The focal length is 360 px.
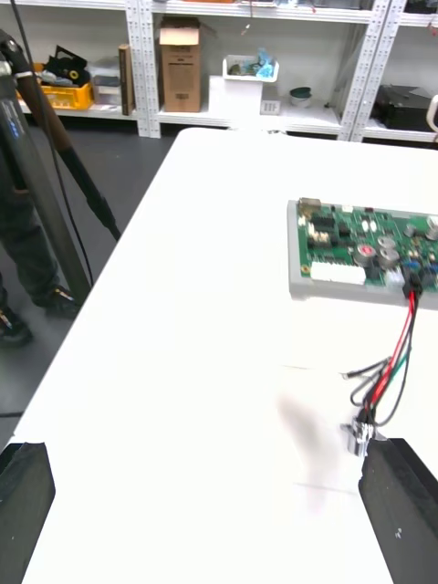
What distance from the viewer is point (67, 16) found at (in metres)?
2.33

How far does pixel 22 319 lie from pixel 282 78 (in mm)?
2271

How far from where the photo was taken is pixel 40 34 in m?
2.42

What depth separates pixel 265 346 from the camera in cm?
47.8

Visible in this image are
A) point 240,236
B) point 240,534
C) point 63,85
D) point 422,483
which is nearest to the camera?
point 422,483

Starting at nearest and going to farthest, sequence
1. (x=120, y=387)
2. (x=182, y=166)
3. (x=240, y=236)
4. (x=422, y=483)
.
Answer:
(x=422, y=483) < (x=120, y=387) < (x=240, y=236) < (x=182, y=166)

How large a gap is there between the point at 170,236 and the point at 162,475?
0.40 metres

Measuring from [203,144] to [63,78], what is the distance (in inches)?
78.63

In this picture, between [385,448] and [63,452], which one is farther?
[63,452]

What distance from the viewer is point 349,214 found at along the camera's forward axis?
0.44 m

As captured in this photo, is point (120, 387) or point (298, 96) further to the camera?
point (298, 96)

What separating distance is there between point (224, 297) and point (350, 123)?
7.441 ft

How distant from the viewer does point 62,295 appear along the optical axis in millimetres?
1394

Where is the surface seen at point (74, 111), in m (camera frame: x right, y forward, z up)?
(-0.960, 2.406, 1.215)

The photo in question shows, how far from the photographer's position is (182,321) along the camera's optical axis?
506 millimetres

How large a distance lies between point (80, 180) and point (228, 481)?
2.582 feet

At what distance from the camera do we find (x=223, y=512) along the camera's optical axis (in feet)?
1.12

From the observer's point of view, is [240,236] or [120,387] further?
[240,236]

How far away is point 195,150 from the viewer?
34.73 inches

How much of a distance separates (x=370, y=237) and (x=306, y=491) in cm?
27.9

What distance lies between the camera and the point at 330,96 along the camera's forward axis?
8.269 ft

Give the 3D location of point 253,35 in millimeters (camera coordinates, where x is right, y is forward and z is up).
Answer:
(241, 2296, 1660)

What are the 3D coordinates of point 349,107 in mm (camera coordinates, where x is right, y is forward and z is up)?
(844, 2252, 1166)
